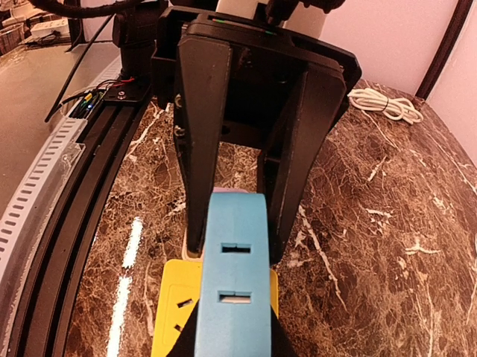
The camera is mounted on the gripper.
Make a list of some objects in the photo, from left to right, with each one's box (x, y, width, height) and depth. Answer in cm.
1. black metal rail: [7, 94, 144, 263]; 15.3 cm
2. yellow plastic plate: [151, 260, 128, 97]; 11.3 cm
3. coiled white cable: [348, 88, 75, 36]; 43.0 cm

